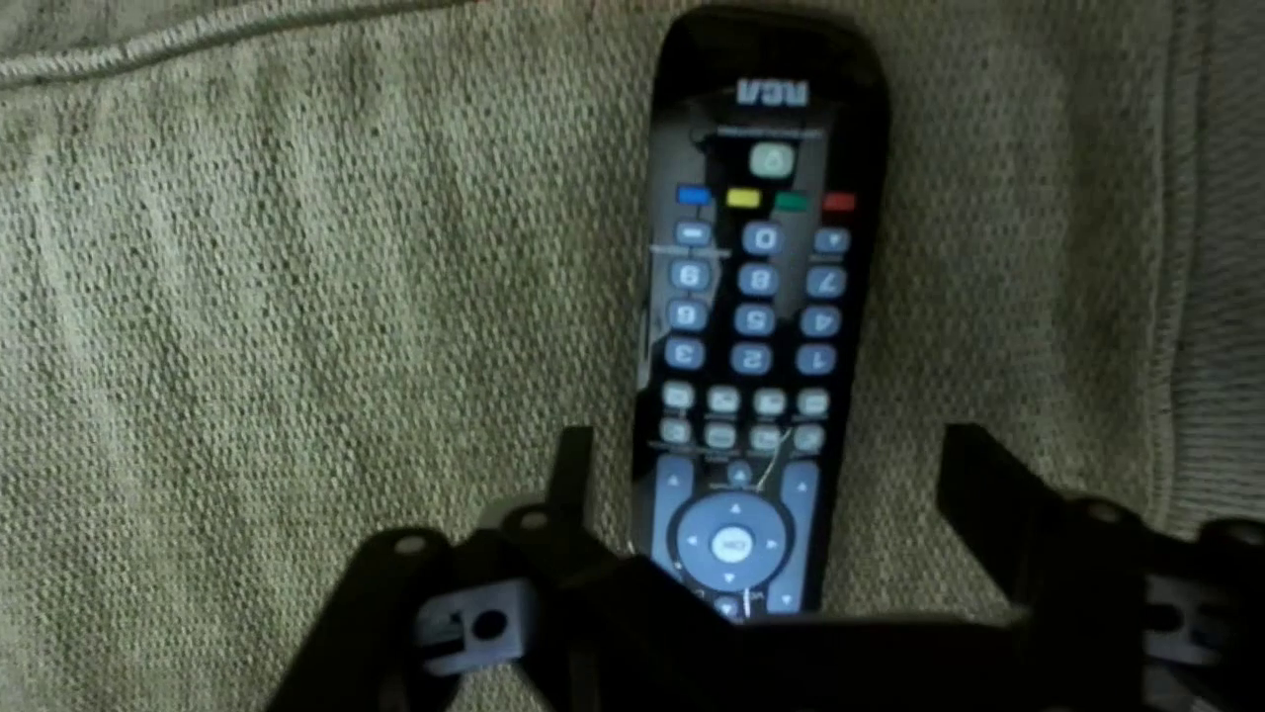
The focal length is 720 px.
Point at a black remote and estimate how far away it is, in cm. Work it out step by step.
Position in the image: (771, 87)
Opposite edges: (645, 308), (859, 320)
Apparent size = √((859 - 645)² + (320 - 308)²) = 214 px
Real size ≈ 4.6 cm
Distance from the camera = focal length · real size / apparent size = 720 · 4.6 / 214 = 15.5 cm
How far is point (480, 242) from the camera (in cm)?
18.0
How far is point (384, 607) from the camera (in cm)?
9.5
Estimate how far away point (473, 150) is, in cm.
17.7
